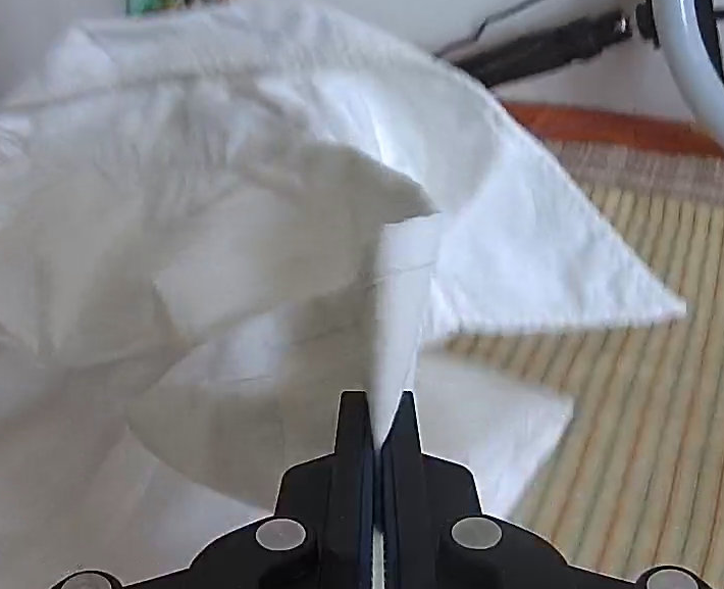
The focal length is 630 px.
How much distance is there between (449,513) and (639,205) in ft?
1.00

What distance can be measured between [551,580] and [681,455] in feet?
0.60

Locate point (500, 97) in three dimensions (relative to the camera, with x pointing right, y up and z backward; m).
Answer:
(0.113, 0.159, -0.485)

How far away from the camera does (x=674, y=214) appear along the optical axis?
32.3cm

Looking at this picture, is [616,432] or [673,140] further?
[673,140]

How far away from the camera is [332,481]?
0.303 feet

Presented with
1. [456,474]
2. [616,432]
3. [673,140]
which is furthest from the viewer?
[673,140]

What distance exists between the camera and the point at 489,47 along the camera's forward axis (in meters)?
0.46

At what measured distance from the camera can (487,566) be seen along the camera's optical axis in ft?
0.24

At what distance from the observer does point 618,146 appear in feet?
1.29

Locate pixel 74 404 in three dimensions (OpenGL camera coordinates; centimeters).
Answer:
(-13.7, -5.4, -27.5)

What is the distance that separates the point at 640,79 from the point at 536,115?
0.09m

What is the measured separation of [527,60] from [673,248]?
0.602 ft

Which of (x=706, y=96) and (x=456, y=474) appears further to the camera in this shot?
(x=706, y=96)

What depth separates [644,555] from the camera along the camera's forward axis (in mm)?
190

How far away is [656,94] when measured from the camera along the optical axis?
0.42 metres

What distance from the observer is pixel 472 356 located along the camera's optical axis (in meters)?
0.28

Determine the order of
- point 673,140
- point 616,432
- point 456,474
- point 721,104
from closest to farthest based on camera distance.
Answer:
point 456,474, point 616,432, point 721,104, point 673,140

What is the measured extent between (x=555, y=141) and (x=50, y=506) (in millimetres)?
380

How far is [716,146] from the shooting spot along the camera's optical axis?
1.250ft

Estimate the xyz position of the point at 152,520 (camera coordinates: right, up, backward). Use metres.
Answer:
(-0.079, -0.086, -0.218)

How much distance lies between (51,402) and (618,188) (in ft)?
1.12

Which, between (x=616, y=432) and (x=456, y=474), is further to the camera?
(x=616, y=432)
